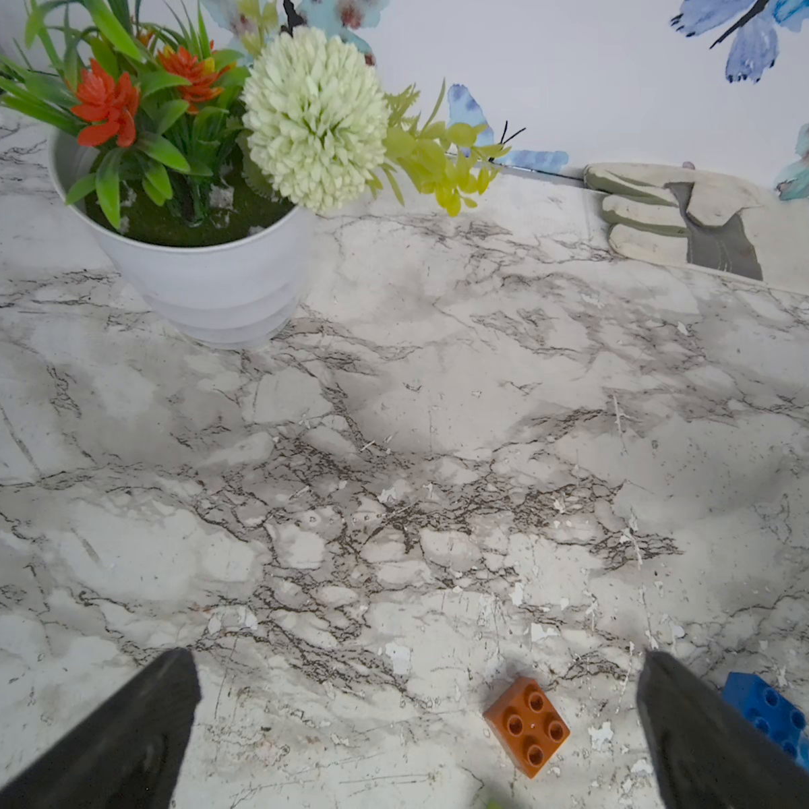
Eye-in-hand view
What is the fingertip distance to the orange lego brick @ (522, 717)? (Unit: inches)
=> About 7.4 inches.
What is the fingertip distance to the white flower pot @ (226, 290)? (Unit: inches)
=> About 8.1 inches.
